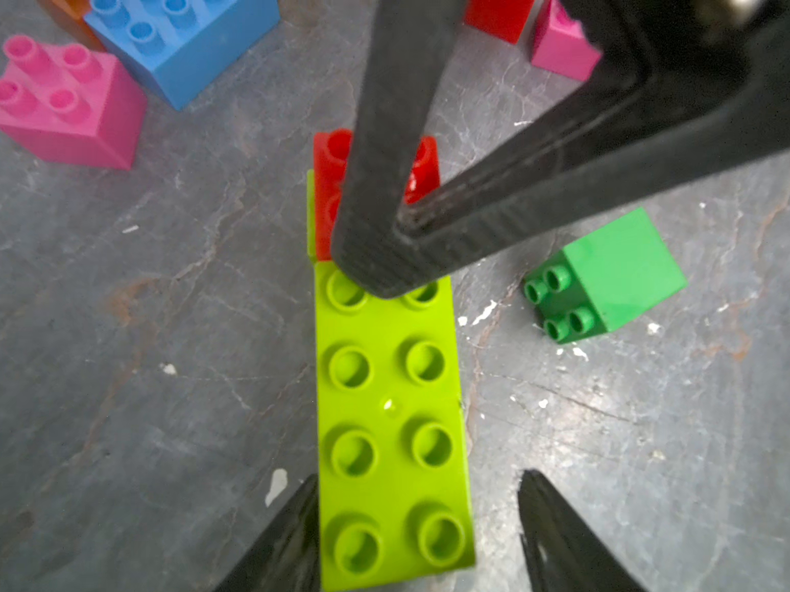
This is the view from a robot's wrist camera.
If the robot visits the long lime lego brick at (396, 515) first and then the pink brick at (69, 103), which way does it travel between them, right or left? Left
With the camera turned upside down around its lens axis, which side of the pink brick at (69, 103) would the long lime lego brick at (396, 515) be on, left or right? Left
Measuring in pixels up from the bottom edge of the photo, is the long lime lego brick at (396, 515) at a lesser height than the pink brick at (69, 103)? Yes
